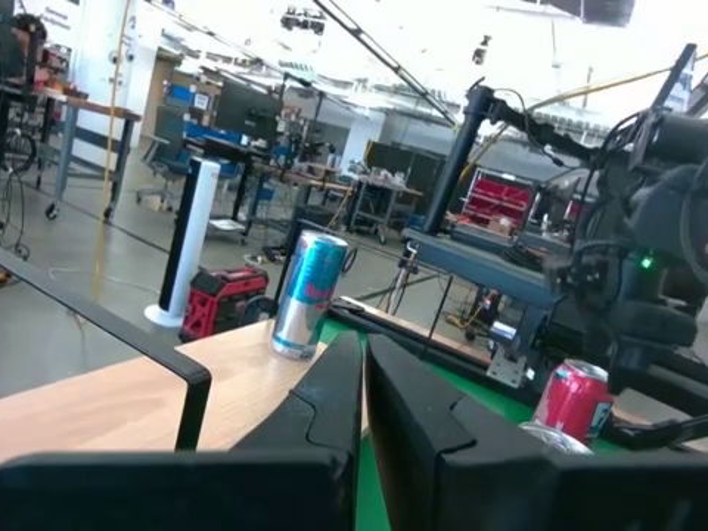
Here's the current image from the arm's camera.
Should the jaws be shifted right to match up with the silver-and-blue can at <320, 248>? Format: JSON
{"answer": false}

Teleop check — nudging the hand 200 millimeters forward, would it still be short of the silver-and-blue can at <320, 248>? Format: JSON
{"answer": true}

